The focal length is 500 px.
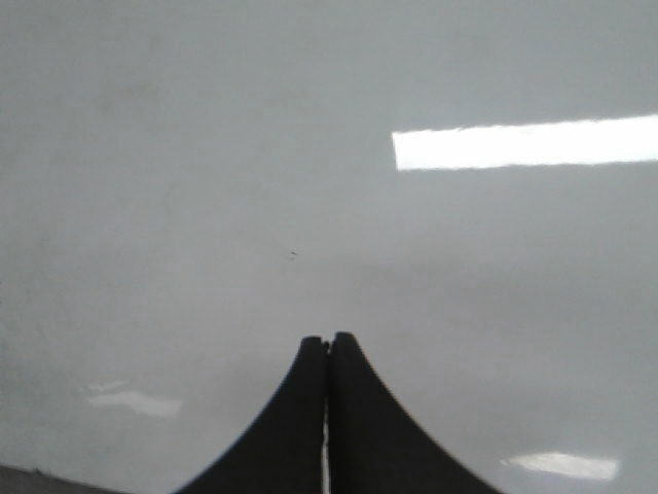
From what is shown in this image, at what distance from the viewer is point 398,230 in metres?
0.28

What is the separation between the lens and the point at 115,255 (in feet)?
1.04

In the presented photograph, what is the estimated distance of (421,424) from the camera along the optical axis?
250 millimetres

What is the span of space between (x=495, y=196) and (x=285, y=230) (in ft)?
0.39

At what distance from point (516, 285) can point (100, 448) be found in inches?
9.69

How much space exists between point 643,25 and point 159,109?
29.0 cm

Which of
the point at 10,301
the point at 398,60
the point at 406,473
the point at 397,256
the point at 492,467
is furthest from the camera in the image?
the point at 10,301

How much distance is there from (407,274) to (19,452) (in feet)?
0.83

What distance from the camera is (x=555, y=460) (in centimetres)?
23.3

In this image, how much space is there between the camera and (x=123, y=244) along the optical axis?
0.32 m

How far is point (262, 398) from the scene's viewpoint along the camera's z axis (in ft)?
0.89

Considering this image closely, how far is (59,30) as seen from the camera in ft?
1.24

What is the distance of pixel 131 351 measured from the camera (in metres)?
0.30

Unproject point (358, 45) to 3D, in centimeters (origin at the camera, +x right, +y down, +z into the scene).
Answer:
(1.5, -11.7, 31.0)

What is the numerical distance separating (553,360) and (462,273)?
0.06 m

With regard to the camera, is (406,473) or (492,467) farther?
(492,467)

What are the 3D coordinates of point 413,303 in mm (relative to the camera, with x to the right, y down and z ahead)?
(42, 35, 264)

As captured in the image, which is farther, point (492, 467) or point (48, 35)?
point (48, 35)

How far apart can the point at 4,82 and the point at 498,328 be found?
38.8 centimetres

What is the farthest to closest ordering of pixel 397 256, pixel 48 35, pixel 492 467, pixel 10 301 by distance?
pixel 48 35, pixel 10 301, pixel 397 256, pixel 492 467

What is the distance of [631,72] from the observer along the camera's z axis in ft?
0.87

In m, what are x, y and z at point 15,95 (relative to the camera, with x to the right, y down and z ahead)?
(-0.234, -0.104, 0.374)
